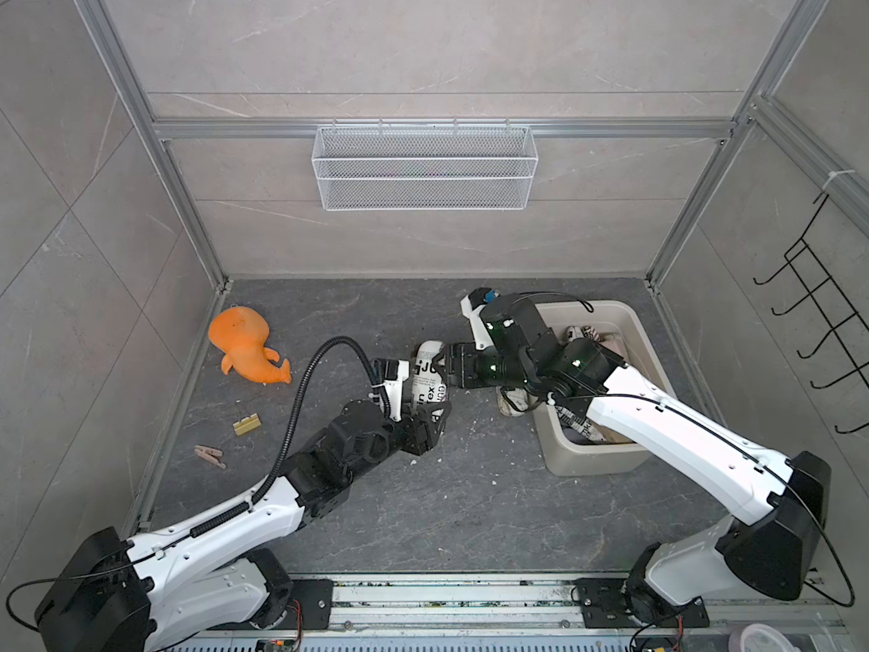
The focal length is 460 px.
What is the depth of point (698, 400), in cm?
102.3
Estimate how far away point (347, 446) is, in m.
0.574
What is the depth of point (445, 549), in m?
0.808
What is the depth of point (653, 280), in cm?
125.7
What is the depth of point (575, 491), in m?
0.876
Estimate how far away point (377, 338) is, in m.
1.103
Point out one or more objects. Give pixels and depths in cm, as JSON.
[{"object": "black wire hook rack", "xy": [824, 286], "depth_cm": 73.6}]
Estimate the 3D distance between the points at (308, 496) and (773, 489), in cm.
48.5
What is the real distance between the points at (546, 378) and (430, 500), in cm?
44.5
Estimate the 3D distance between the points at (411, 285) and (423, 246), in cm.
10.9
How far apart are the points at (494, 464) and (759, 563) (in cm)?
51.0
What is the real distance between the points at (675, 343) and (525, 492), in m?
0.575
